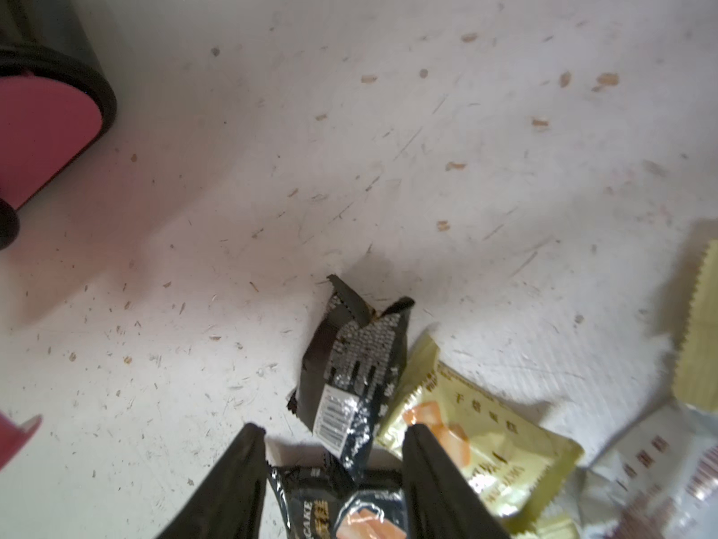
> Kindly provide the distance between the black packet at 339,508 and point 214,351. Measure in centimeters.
9.9 cm.
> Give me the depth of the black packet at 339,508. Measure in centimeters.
14.5 cm.
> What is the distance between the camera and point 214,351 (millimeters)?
164 mm.
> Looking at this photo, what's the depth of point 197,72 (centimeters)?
14.7 cm.
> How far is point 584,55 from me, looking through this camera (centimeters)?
12.2 cm.
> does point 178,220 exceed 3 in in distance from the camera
Yes.
